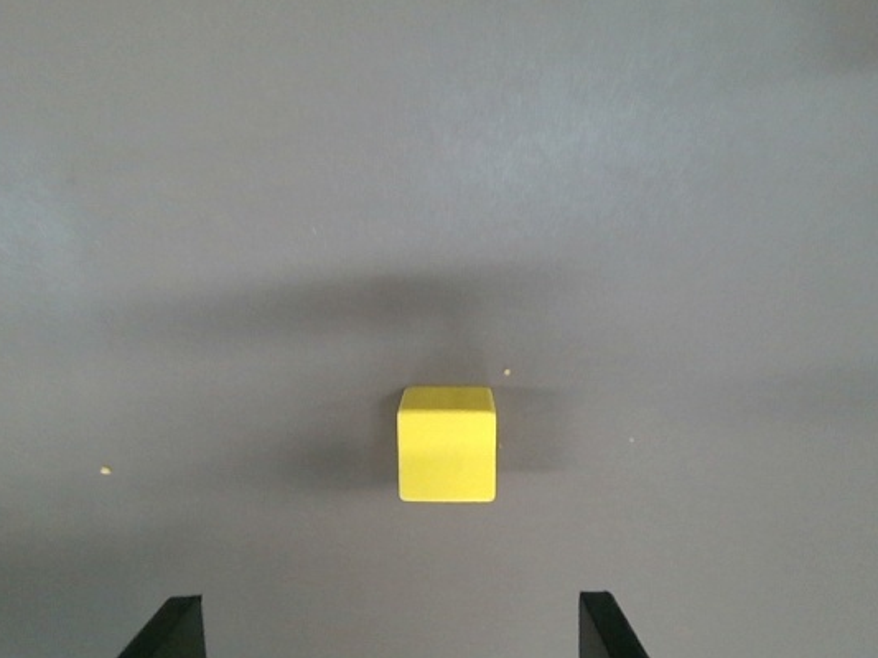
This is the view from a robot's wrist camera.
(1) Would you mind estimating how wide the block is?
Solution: Approx. 0.050 m
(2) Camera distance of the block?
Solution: Approx. 0.321 m
